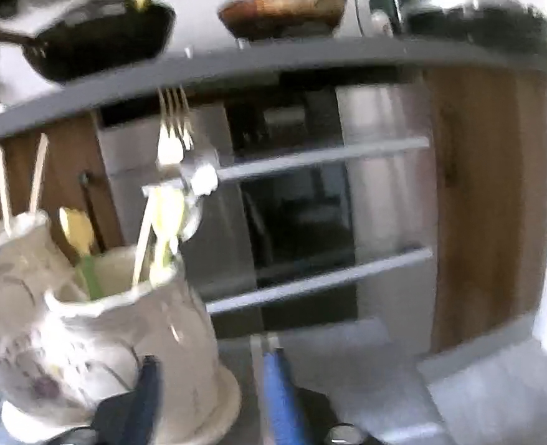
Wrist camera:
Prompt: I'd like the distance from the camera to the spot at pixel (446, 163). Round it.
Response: 28 inches.

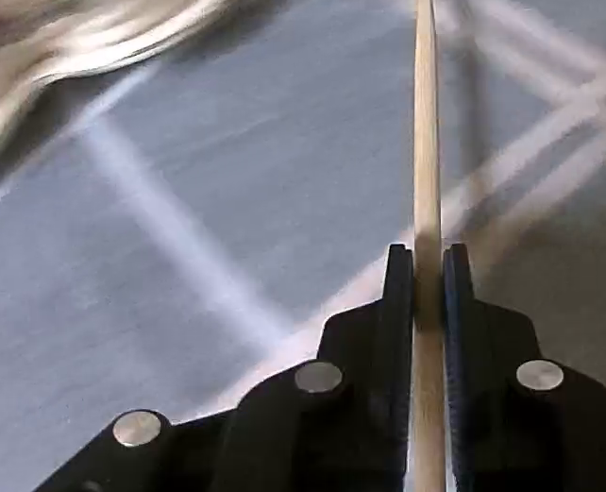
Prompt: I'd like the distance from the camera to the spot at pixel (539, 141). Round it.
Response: 6 inches.

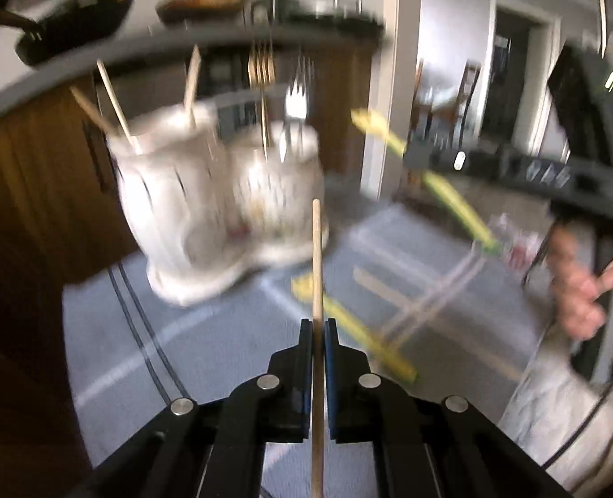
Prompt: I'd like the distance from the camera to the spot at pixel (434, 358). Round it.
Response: 7 inches.

